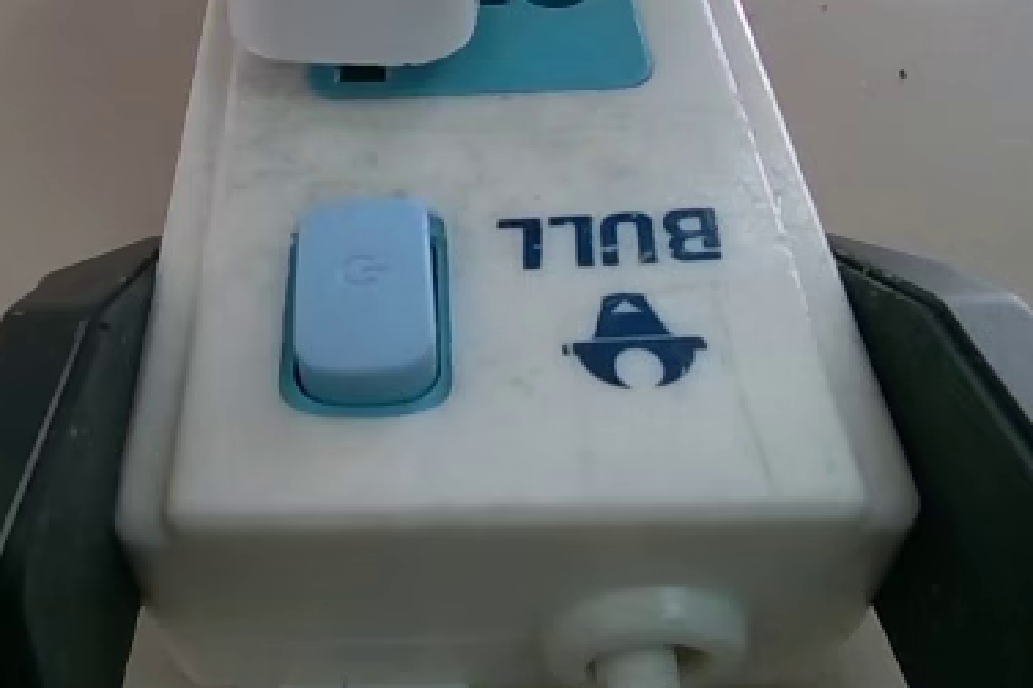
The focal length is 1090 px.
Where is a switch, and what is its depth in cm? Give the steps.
Position in the image: (363, 256)
Endpoints: (294, 302), (437, 302)
Apparent size = 437 - 294 = 143 px
True size ~ 1.1 cm
Depth = focal length * true size / apparent size = 1090 * 1.1 / 143 = 8.4 cm
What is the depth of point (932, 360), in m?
0.08
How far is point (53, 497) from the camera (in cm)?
6.7
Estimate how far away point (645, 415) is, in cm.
8.0
